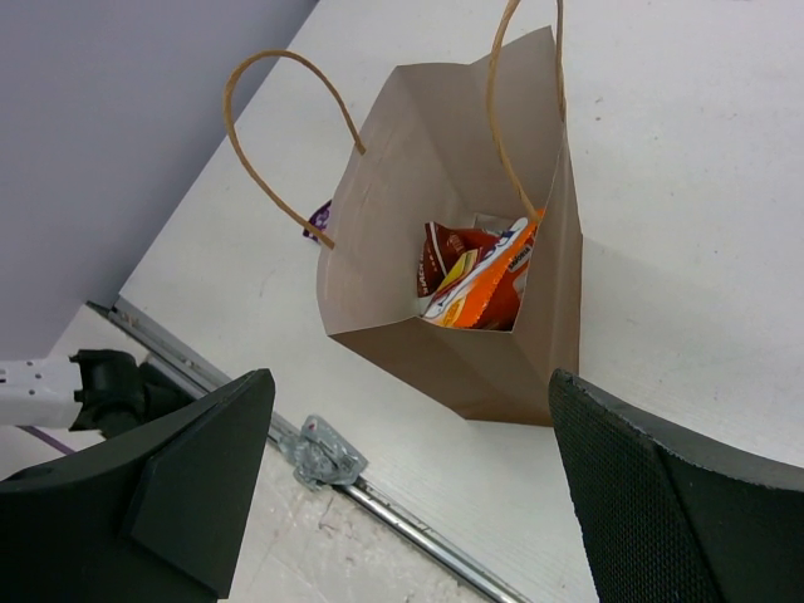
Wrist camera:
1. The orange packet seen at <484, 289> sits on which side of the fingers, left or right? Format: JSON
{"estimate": "right"}
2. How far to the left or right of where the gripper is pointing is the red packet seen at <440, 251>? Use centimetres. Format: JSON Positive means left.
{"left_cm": -2.4}
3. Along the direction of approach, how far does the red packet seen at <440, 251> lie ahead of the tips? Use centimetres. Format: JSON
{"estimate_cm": 20.8}
